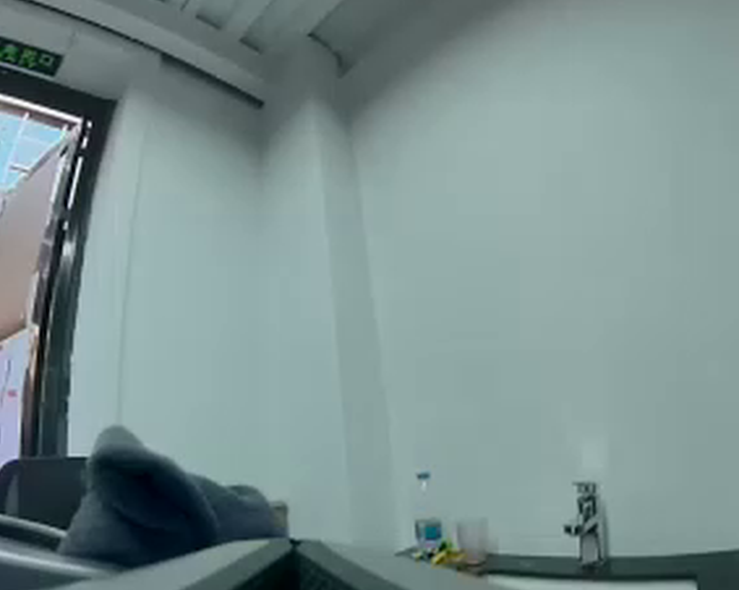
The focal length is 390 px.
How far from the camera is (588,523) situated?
0.672 m

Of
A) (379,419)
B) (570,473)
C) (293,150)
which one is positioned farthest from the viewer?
(293,150)

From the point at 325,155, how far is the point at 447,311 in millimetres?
741

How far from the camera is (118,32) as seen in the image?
1292 mm

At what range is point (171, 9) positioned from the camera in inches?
55.72

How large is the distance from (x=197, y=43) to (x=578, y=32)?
1.403 metres

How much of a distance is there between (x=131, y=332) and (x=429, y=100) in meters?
1.257

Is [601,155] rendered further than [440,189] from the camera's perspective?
No

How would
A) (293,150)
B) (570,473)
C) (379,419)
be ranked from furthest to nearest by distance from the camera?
(293,150) → (379,419) → (570,473)

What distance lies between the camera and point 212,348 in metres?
1.152

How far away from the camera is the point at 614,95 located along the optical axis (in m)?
0.947

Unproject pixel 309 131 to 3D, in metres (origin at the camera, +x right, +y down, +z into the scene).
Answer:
(-0.213, -0.628, 1.471)

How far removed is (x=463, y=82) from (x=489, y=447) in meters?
1.153

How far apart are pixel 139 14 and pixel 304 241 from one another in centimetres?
117.3

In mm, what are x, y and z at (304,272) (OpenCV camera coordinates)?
(-209, -75, 1275)

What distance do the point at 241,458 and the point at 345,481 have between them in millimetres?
353

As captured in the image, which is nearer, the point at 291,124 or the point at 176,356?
the point at 176,356

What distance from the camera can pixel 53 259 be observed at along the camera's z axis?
1.140 metres

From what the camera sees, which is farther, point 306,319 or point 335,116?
point 335,116

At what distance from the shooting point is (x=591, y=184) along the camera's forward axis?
0.951 metres

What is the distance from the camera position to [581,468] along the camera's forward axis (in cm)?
79.5

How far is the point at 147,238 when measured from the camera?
112.5 centimetres

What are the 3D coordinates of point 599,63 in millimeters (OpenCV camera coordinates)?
(642, -639, 989)
